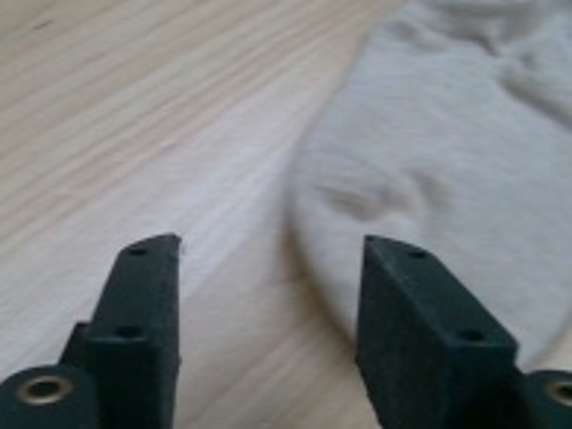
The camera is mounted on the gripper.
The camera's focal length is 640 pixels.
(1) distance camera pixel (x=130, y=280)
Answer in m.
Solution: 0.086m
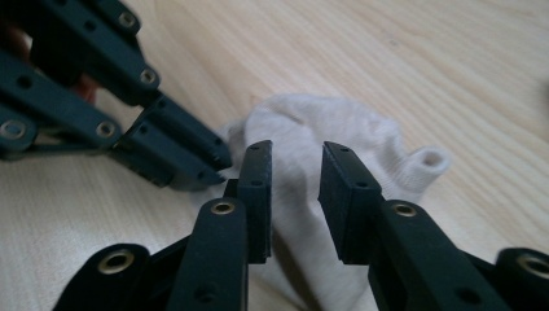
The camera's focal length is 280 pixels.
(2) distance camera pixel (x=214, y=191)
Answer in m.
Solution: 0.128m
